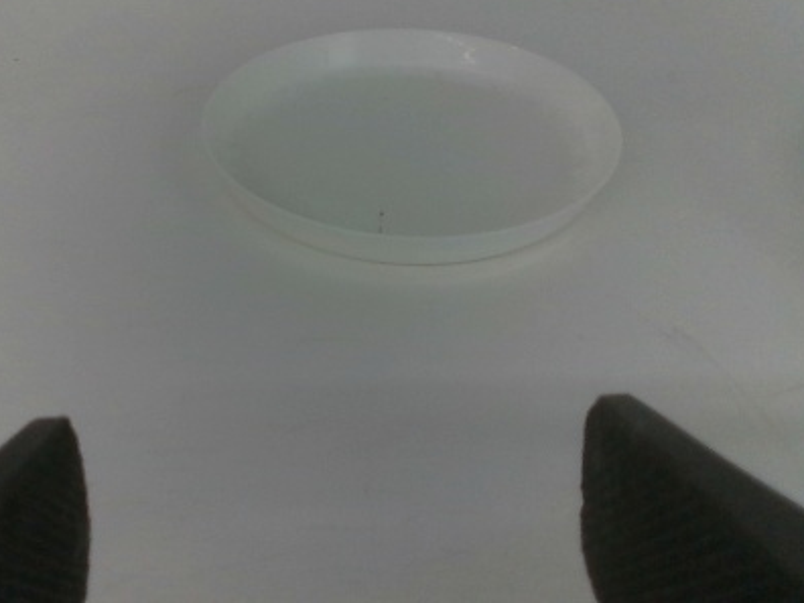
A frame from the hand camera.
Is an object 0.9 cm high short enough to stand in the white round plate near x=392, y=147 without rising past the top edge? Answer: yes
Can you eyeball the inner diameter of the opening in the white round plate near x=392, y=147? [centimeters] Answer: 17.7 cm
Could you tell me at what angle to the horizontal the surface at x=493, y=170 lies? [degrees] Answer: 1 degree
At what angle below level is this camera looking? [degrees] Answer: 40 degrees
